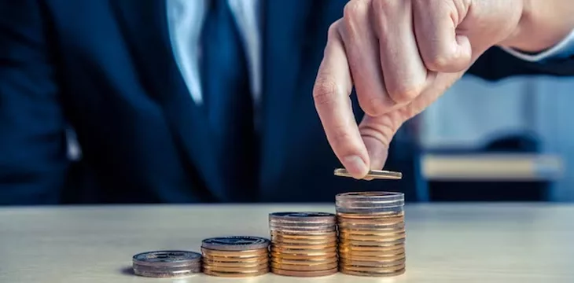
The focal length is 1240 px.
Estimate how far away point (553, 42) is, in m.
0.681
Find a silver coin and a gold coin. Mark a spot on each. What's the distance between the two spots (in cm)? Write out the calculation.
Silver coin: pixel (167, 258), depth ~ 52.0 cm
Gold coin: pixel (304, 273), depth ~ 50.9 cm
Difference across the image ~ 5.8 cm
Depth difference = 52.0 - 50.9 = 1.1 cm
Distance = sqrt(difference across the image**2 + depth difference**2) = sqrt(5.8**2 + 1.1**2) = 5.9 cm
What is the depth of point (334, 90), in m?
0.554
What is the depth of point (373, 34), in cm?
56.1
